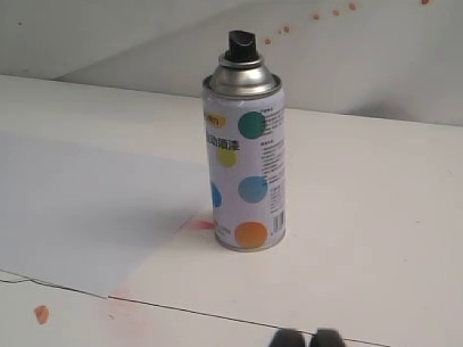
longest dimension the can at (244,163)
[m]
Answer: I'd put the can at (244,163) at 0.168 meters.
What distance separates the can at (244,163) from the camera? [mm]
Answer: Close to 417 millimeters.
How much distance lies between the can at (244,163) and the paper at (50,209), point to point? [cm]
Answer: Around 21.1 centimeters.
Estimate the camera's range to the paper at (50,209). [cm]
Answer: Around 51.4 centimeters.
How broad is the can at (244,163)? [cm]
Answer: That'd be about 5.8 centimeters.
